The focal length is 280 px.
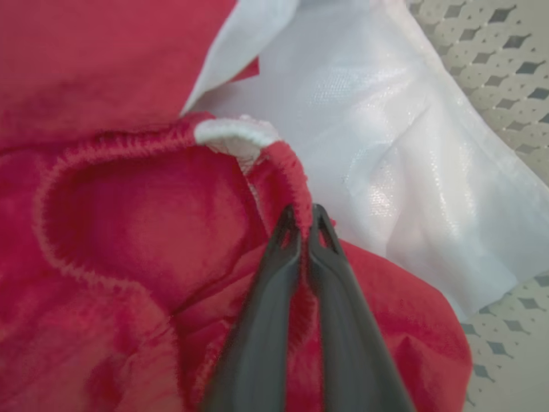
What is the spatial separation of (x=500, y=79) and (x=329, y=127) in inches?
3.28

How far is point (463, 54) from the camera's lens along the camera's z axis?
0.410 feet

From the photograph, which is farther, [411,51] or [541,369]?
[411,51]

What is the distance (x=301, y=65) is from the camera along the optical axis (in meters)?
0.14

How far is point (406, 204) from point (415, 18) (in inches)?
3.83

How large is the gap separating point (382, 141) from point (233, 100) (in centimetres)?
8.0

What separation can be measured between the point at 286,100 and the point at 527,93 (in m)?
0.11

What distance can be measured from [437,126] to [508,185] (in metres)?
0.04

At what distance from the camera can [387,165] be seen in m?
0.14

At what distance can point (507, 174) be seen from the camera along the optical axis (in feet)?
0.41

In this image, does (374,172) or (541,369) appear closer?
(541,369)

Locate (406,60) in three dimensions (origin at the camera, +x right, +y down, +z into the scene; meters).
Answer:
(0.071, -0.078, 0.139)

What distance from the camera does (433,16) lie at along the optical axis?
4.95 inches

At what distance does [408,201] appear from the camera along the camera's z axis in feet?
0.46

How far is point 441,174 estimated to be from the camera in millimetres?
135

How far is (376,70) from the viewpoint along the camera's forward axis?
142 mm

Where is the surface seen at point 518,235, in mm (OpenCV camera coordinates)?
(121, 15, 126)

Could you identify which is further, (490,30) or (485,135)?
(485,135)

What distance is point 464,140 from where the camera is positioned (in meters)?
0.13

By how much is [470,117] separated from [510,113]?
17 millimetres

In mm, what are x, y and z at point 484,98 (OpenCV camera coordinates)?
(106, -55, 129)
